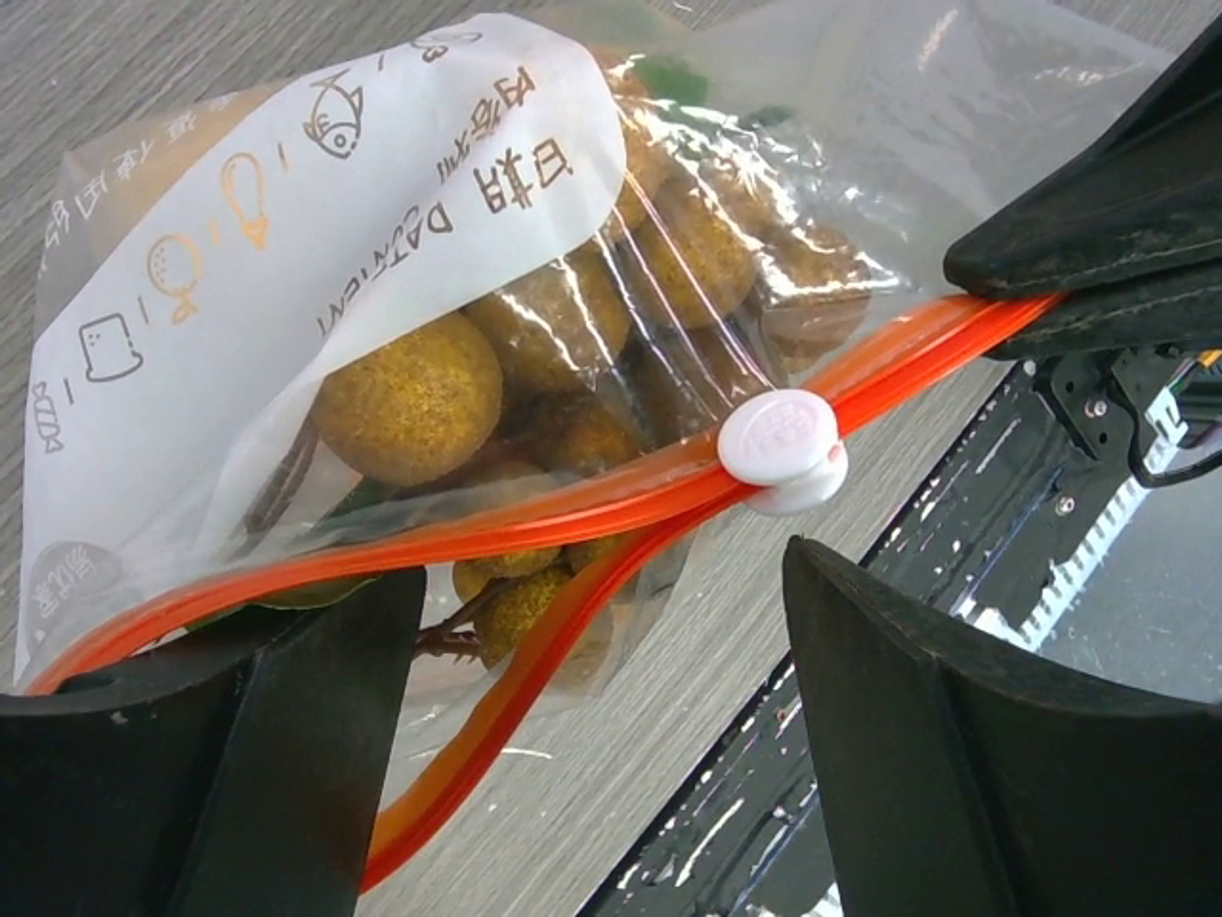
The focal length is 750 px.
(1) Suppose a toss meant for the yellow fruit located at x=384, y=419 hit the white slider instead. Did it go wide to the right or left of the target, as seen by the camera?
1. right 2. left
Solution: 1.
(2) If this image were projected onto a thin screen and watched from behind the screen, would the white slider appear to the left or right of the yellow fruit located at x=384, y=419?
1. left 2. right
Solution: 1.
